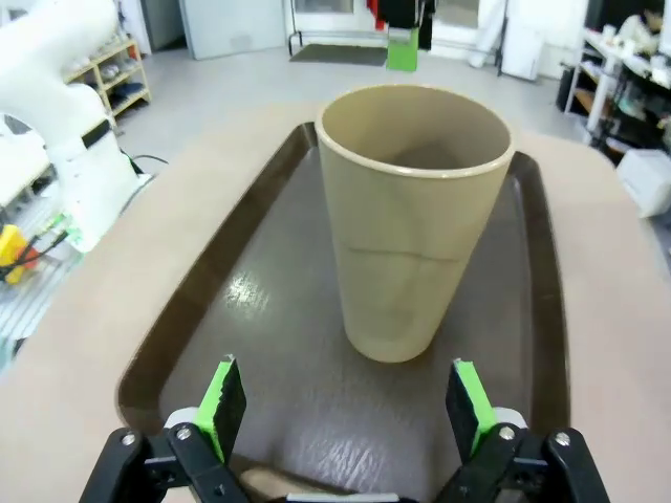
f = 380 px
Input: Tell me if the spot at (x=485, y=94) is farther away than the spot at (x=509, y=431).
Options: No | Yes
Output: Yes
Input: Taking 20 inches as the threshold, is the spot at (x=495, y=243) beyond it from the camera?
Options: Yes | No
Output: No
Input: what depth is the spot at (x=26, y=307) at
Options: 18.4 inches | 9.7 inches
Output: 18.4 inches
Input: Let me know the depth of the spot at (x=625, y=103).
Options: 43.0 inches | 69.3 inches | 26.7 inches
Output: 69.3 inches
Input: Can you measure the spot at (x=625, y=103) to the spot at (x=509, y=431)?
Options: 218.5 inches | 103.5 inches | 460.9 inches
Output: 103.5 inches
